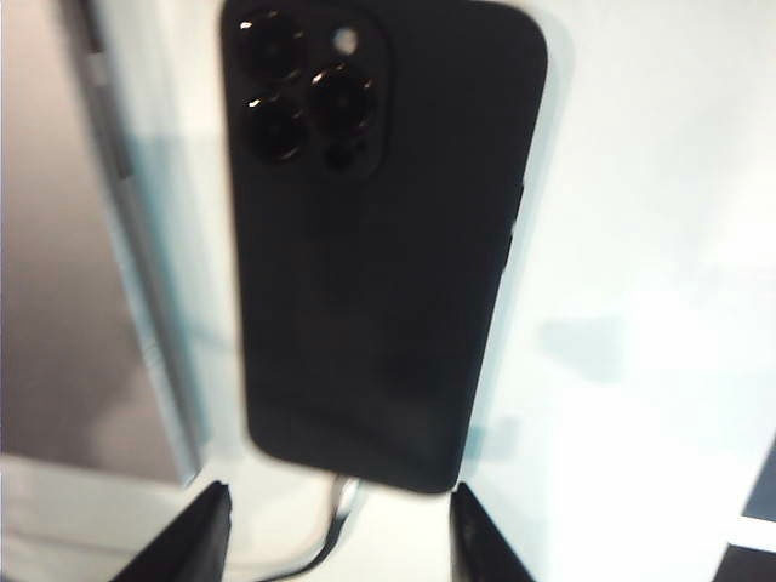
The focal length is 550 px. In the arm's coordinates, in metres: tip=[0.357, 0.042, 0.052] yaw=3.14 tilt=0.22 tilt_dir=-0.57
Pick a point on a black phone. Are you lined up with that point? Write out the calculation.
Black phone: pixel (375, 244)
Spot straight below the gripper: (416, 314)
Gap right in the picture ≈ -0.011 m
Gap up in the picture ≈ 0.021 m
Picture right, in the arm's axes = (cos(yaw), sin(yaw)) = (cos(3.14), sin(3.14)) = (-1.000, 0.002)
Picture up, in the arm's axes = (-sin(yaw), cos(yaw)) = (-0.002, -1.000)
Move = gap right × picture right + gap up × picture up = -0.011 × (-1.000, 0.002) + 0.021 × (-0.002, -1.000) = (0.011, -0.021) m
Target = tip + move = (0.357, 0.042) + (0.011, -0.021) = (0.368, 0.021) m
Distance to move = √(0.011² + (-0.021)²) = 0.024 m
Lined up (within 0.02 m)? 0.024 ≥ 0.02, so no
